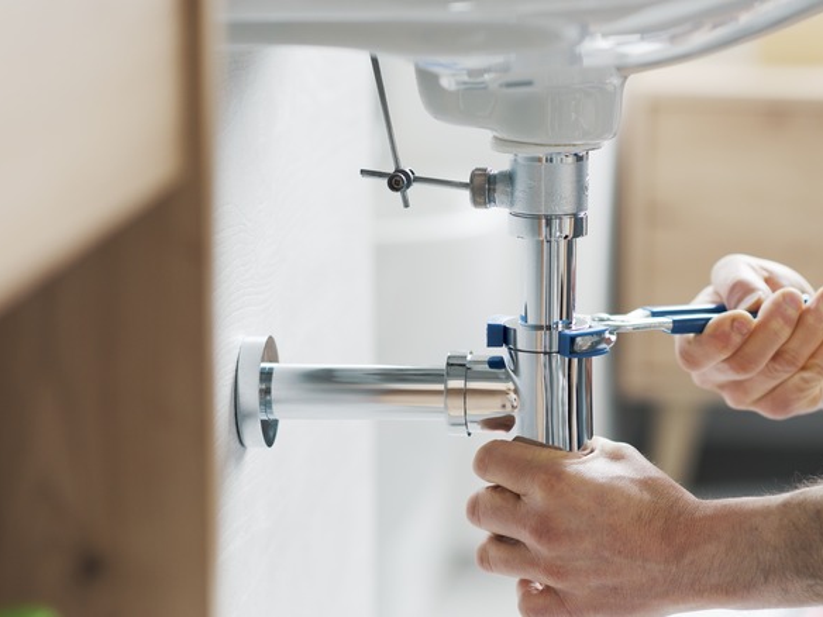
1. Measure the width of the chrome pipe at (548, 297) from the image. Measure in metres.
Roughly 0.031 metres
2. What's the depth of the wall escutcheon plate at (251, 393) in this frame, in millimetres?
Roughly 1261 millimetres
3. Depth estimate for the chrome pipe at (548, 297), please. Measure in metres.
Roughly 1.206 metres
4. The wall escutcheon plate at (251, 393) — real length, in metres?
Roughly 0.070 metres
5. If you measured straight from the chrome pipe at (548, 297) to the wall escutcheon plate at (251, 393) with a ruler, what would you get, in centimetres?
Roughly 20.4 centimetres
